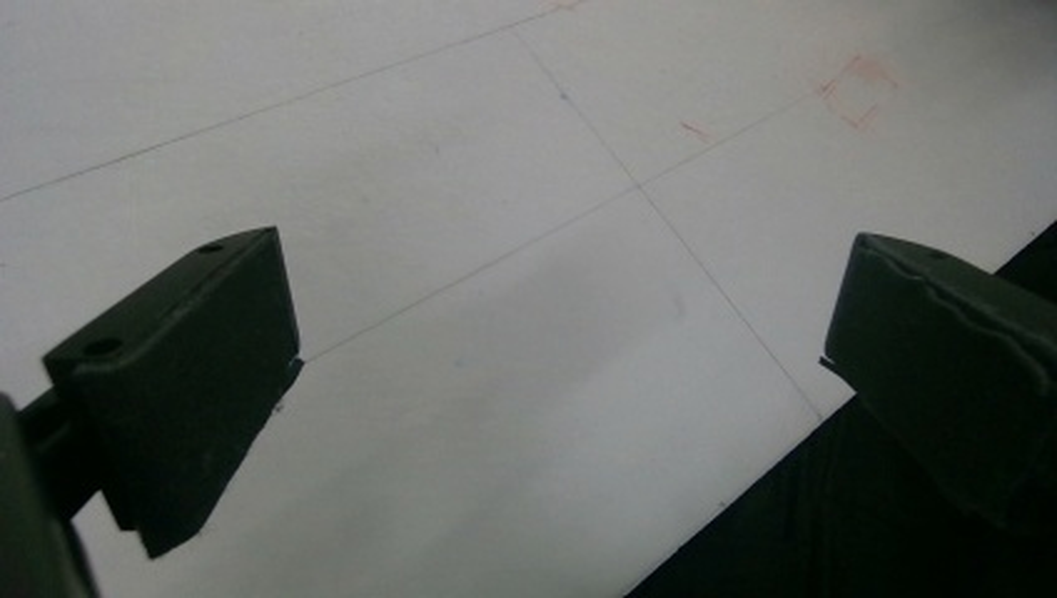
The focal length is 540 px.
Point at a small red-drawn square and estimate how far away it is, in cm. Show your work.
Pixel: (858, 90)
Endpoints: (840, 69), (877, 106)
Size in the image = sqrt((877 - 840)^2 + (106 - 69)^2) = 52 px
Physical size ≈ 2.5 cm
Distance from the camera = focal length * physical size / size in the image = 540 * 2.5 / 52 = 26.0 cm
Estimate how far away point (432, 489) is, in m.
0.153
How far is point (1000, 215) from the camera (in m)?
0.240
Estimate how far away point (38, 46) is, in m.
0.185
